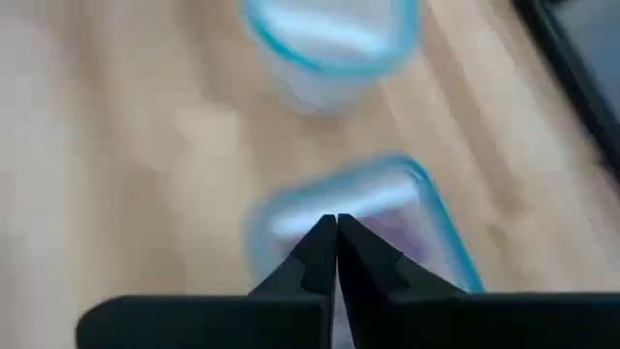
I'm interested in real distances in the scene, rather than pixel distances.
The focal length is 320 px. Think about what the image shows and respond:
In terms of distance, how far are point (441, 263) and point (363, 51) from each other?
0.196 meters

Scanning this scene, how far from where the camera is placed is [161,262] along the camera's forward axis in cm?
22.1

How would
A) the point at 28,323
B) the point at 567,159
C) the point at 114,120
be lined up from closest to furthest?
the point at 28,323 < the point at 114,120 < the point at 567,159

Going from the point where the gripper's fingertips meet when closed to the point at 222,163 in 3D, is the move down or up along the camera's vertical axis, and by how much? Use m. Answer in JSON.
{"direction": "up", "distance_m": 0.029}

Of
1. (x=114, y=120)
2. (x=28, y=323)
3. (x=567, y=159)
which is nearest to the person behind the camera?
(x=28, y=323)

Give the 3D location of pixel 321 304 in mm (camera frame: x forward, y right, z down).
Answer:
(35, 2, 14)

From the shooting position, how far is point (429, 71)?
294 mm

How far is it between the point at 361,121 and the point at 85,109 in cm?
22.1

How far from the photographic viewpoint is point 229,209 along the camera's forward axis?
23.7 centimetres

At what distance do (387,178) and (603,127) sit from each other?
22.6cm

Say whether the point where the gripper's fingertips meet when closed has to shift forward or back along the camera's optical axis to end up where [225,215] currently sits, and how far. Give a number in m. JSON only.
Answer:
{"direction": "forward", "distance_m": 0.127}

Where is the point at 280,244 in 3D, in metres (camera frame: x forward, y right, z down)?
(0.236, -0.020, 0.051)

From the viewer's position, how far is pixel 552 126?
0.297m

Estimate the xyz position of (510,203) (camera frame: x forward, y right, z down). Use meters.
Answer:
(0.269, 0.175, 0.023)

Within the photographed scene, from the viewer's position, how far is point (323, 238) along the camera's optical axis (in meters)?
0.084

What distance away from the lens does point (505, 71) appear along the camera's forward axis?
0.305 m

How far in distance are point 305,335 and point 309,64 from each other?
270 millimetres

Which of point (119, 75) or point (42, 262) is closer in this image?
point (42, 262)

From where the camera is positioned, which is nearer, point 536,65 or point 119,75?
point 119,75

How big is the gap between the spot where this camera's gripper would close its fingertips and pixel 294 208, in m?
0.137

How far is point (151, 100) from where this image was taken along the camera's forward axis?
0.252 metres

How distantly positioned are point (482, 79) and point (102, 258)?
355 millimetres

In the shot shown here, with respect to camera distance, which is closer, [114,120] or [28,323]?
[28,323]

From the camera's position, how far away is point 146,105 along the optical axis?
25.1 cm

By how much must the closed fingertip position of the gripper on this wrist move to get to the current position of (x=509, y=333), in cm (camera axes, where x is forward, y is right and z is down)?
(-7.3, 1.3, -0.1)

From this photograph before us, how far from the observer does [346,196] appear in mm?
252

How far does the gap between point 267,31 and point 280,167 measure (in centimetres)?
12.8
